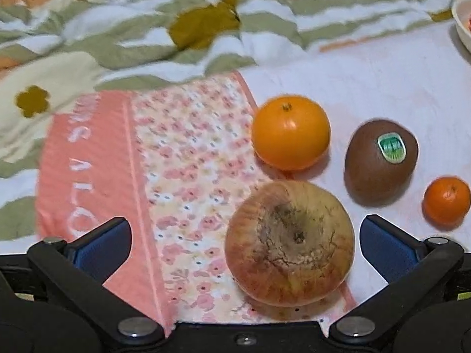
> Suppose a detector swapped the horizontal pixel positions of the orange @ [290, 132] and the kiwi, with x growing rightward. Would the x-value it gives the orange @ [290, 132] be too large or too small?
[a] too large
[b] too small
[a]
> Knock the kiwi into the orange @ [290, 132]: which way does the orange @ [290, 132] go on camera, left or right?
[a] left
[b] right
[a]
